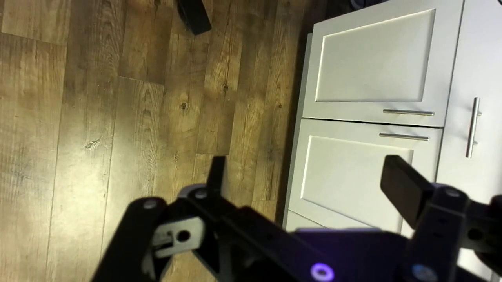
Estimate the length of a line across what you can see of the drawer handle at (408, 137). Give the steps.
True size: about 15.3 cm
Edges: (379, 135), (429, 139)
Size in pixels = sqrt((429 - 379)^2 + (139 - 135)^2) = 50 px
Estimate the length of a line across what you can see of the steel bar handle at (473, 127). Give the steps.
True size: about 15.5 cm
Edges: (469, 158), (478, 97)
Size in pixels = sqrt((478 - 469)^2 + (158 - 97)^2) = 62 px
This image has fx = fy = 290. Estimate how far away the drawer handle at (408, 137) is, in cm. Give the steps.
Depth = focal length * true size / size in pixels = 290 * 15.3 / 50 = 88.7 cm
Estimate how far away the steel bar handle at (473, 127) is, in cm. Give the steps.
Depth = focal length * true size / size in pixels = 290 * 15.5 / 62 = 72.5 cm
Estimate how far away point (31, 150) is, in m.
0.867
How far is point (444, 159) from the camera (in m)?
0.801
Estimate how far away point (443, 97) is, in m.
0.814
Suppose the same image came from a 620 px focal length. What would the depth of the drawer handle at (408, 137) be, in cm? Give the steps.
Depth = focal length * true size / size in pixels = 620 * 15.3 / 50 = 189.7 cm
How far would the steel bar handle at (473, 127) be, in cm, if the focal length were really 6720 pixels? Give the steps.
Depth = focal length * true size / size in pixels = 6720 * 15.5 / 62 = 1680.0 cm
